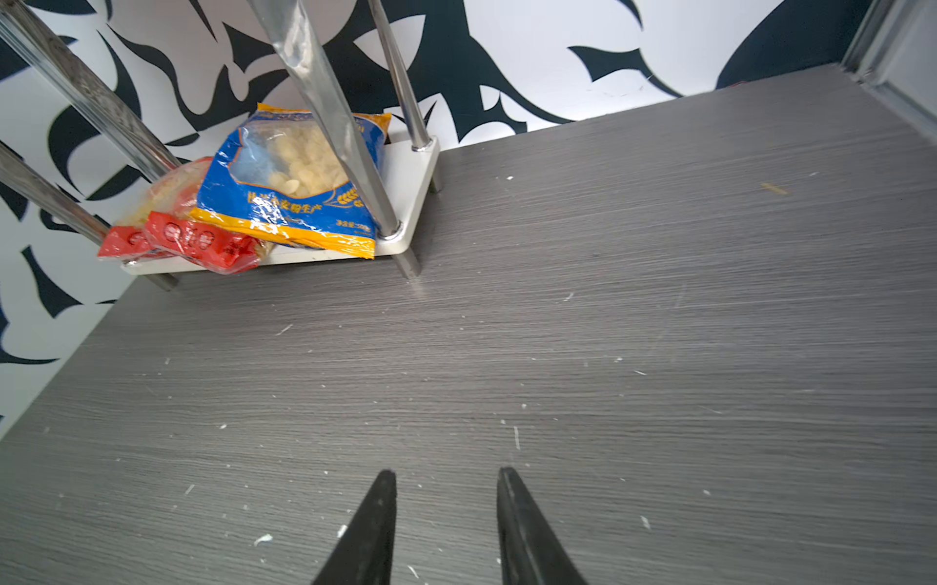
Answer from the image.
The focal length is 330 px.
[request] relative position of the bag at pixel 278,193 wrt fingertips in gripper coords
Report lengths in inches. Number only. Positive means right and down and forward.
[reply] [-6.7, -0.9, +11.4]
